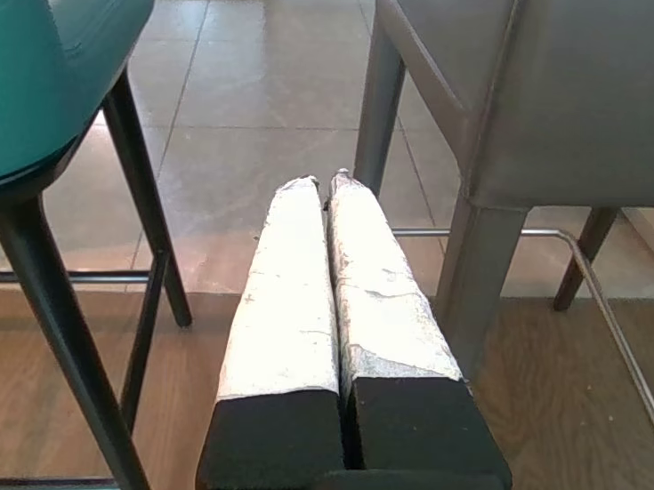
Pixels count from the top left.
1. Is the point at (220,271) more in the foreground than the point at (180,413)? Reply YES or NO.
NO
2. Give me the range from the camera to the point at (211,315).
about 1.000 metres
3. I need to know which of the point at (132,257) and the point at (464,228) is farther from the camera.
the point at (132,257)
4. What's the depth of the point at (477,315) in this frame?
about 0.460 metres
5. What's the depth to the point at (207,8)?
about 2.156 metres
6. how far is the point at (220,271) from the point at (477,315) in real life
about 0.700 metres
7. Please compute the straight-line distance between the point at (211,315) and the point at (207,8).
about 1.572 metres
